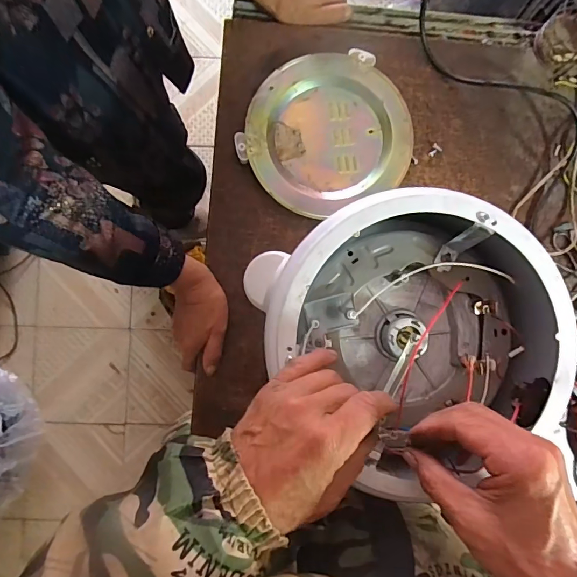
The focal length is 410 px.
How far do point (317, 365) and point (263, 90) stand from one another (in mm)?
363

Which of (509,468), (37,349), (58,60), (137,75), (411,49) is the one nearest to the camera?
(509,468)

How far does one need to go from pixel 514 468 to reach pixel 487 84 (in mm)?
481

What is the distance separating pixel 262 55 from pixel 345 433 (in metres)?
0.475

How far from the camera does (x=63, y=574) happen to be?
9.68 inches

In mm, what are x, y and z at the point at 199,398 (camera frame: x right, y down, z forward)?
(-110, 136, 514)

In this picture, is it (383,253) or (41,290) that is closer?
(383,253)

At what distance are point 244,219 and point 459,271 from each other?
25.7cm

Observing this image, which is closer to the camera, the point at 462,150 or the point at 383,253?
the point at 383,253

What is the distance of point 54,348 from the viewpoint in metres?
1.148

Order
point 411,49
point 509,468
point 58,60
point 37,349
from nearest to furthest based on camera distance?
point 509,468 → point 58,60 → point 411,49 → point 37,349

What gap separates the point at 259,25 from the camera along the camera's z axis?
0.526 m

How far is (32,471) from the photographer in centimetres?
111.6

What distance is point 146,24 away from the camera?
1.506ft

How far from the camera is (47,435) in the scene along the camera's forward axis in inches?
43.95

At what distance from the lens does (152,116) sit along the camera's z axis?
51.5 centimetres

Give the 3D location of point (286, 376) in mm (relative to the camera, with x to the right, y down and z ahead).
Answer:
(-1, 64, 303)

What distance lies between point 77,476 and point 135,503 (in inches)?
43.24

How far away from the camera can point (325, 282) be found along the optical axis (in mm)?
380

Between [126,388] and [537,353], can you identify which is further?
[126,388]

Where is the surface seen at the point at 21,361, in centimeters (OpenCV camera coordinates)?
(-72.5, 19.8, 112.3)

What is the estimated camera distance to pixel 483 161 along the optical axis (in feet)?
1.757

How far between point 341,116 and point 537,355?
0.353 m
